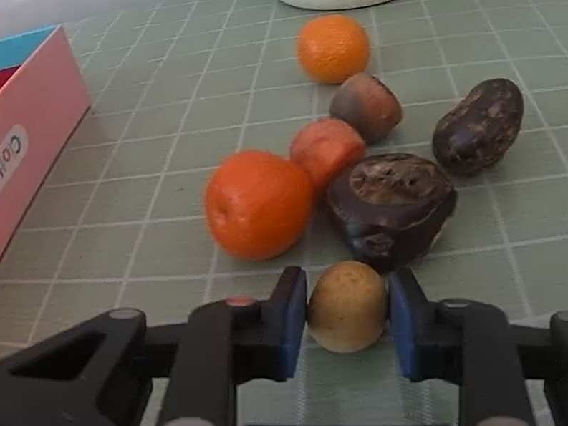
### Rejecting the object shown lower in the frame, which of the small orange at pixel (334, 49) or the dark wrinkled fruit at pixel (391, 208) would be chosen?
the small orange

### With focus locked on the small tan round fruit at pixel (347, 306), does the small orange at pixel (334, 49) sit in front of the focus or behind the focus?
behind the focus

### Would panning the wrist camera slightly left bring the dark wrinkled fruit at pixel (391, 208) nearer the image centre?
no

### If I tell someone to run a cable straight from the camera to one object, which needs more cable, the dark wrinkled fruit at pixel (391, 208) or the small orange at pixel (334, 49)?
the small orange

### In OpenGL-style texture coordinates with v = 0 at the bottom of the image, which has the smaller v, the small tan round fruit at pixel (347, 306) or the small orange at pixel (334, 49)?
the small tan round fruit

